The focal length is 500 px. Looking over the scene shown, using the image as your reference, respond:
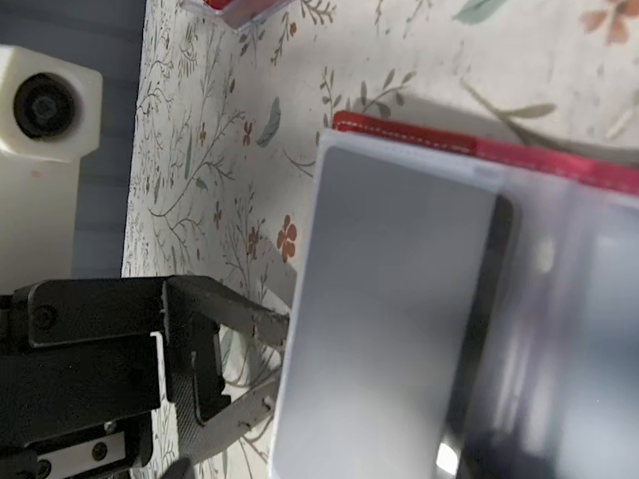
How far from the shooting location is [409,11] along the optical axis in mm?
128

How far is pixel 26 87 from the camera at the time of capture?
16.0 cm

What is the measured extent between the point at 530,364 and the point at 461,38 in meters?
0.067

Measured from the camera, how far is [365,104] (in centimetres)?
14.6

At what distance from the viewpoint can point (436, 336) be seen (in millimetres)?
103

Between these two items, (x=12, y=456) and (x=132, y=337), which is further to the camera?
(x=132, y=337)

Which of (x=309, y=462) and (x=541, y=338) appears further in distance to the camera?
(x=309, y=462)

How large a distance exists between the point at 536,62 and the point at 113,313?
6.26 inches

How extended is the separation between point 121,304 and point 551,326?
153 millimetres

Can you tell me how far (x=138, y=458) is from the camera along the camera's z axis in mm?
198

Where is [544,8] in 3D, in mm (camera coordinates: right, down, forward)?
(42, -41, 91)

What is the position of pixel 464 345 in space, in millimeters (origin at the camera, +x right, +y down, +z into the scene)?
(27, 18, 96)

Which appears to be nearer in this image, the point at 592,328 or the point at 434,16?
the point at 592,328

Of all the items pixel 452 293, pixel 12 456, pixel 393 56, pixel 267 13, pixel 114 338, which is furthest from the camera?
pixel 267 13

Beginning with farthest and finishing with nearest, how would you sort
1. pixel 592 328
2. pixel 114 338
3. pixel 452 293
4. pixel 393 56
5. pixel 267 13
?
pixel 267 13, pixel 114 338, pixel 393 56, pixel 452 293, pixel 592 328

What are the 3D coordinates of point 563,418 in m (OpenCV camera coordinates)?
(0.038, 0.026, 0.081)

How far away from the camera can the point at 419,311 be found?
10.7cm

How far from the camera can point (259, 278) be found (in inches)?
8.51

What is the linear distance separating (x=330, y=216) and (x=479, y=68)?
0.176ft

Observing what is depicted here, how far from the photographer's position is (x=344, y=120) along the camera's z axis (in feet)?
0.509

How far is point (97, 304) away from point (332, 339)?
9.3cm

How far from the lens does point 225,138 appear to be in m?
0.270

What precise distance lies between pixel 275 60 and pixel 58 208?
3.92 inches
